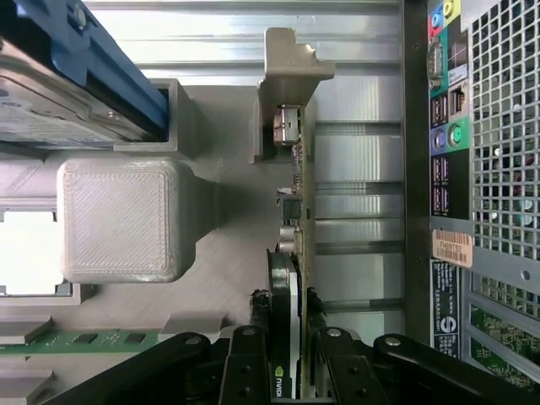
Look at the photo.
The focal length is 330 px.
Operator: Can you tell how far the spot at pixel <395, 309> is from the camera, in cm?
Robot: 22.6 centimetres.
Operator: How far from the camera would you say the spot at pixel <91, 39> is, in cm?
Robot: 9.5 centimetres.
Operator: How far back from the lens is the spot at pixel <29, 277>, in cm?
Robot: 19.4 centimetres.
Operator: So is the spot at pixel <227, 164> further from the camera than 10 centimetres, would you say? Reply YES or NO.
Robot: YES.
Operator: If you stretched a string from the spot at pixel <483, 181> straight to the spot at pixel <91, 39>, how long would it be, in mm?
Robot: 172 millimetres.
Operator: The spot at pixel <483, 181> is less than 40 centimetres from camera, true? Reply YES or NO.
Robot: YES.
